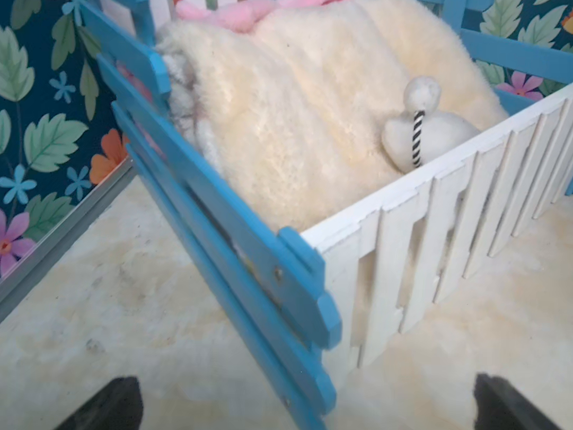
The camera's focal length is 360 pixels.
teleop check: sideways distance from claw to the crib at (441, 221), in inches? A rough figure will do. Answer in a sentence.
The off-center distance of the crib at (441, 221) from the gripper centerline is 2 in to the right.
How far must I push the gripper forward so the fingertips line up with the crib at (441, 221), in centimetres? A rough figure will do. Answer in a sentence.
Along the tool axis, the crib at (441, 221) sits beyond the tool tip by 8 cm.
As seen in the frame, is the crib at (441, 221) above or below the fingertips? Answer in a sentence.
The crib at (441, 221) appears above the fingertips in the frame.
